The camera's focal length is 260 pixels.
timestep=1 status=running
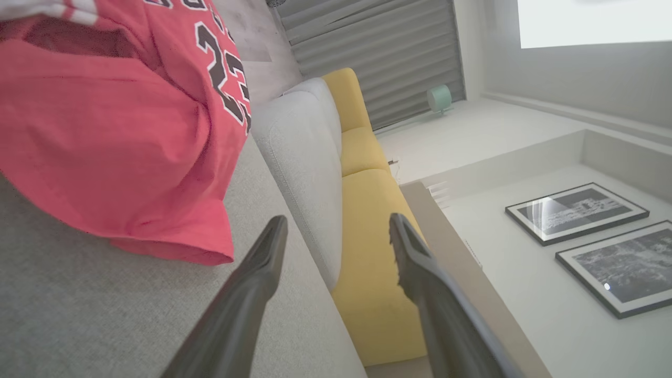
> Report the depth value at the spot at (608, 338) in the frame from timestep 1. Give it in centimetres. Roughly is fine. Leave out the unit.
96
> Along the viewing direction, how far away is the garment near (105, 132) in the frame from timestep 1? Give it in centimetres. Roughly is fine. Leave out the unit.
13
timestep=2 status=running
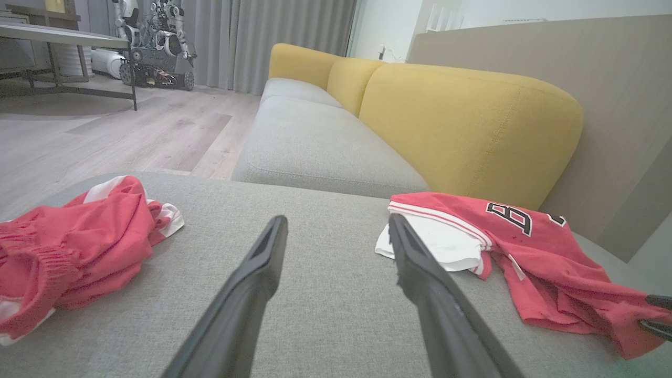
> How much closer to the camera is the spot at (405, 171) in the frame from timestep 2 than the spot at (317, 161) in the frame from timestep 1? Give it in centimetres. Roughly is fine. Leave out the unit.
12
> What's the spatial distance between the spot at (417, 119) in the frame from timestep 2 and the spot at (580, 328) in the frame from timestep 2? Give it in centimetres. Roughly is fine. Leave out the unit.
80
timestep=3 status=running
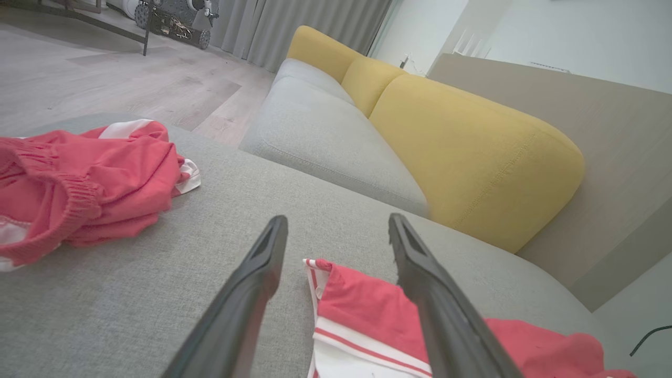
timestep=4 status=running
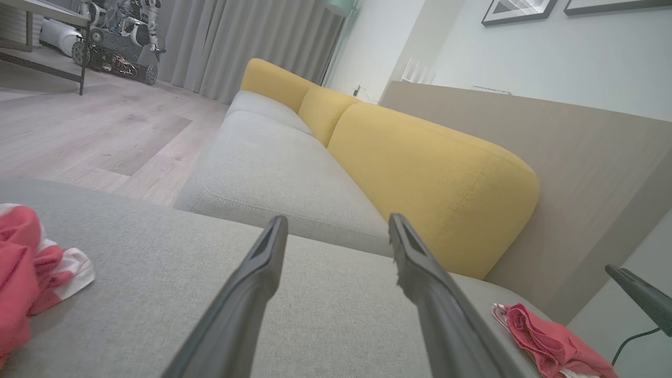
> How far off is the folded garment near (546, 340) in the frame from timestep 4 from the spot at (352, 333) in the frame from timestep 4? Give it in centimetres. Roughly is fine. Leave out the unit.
31
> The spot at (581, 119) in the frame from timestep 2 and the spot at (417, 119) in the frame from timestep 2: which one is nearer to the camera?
spot at (581, 119) in the frame from timestep 2
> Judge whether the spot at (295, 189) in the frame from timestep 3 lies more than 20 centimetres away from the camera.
Yes.
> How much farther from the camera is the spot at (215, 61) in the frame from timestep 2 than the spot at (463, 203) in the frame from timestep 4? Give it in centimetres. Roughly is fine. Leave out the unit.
250
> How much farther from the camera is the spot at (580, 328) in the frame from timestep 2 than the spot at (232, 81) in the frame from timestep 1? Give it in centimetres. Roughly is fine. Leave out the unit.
6
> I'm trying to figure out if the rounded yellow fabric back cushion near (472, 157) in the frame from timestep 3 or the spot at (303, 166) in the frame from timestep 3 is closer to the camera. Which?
spot at (303, 166) in the frame from timestep 3
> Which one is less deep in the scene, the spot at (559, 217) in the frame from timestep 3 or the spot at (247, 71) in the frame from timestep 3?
spot at (559, 217) in the frame from timestep 3
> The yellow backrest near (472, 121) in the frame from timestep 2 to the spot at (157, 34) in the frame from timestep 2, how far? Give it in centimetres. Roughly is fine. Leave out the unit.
329
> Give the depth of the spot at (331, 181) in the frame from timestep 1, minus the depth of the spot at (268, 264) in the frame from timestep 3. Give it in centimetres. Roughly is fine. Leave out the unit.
96
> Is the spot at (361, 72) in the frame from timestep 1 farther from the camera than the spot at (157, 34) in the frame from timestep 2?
Yes.
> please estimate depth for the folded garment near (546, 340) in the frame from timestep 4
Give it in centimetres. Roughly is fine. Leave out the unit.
36
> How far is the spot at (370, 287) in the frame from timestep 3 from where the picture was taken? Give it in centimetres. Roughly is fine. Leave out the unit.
24
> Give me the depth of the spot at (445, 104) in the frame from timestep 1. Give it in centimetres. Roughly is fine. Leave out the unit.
304
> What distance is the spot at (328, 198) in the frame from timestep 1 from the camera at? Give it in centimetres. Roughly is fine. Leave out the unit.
88
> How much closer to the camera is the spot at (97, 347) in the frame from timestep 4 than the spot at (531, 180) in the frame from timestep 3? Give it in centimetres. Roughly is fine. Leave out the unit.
49
